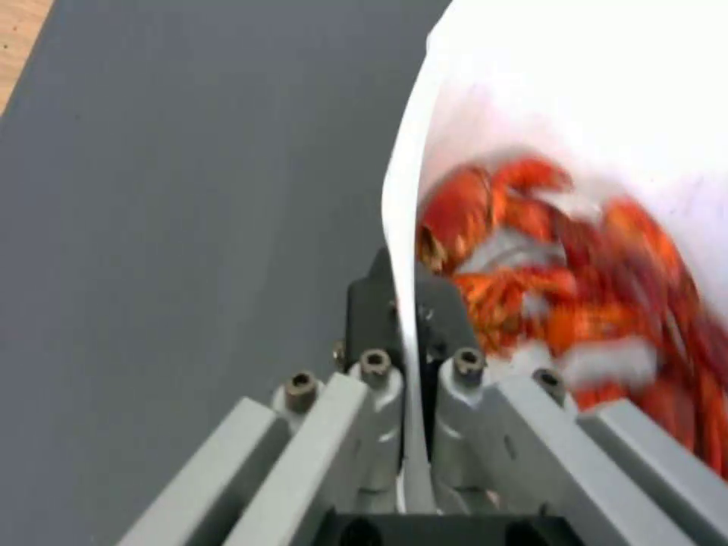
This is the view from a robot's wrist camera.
For this image, determine the depth of pixel (605, 269).
173 mm.

Taking pixel (573, 248) as the reference, how far behind it is pixel (130, 47) in depth?
28 mm.

Less than 300 mm from the camera: is that where pixel (560, 291) is?
Yes.

distance camera pixel (659, 326)
162 mm.

